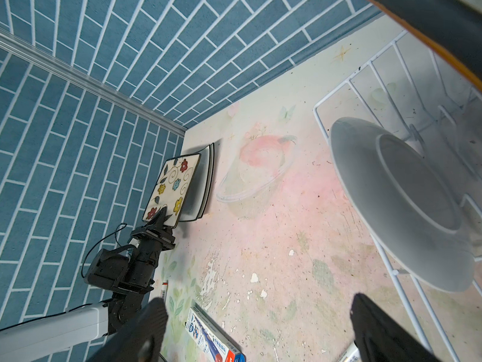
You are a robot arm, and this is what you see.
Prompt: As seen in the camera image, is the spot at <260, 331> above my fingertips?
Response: no

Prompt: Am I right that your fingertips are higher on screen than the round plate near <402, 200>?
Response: no

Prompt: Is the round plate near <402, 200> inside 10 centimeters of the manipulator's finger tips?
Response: no

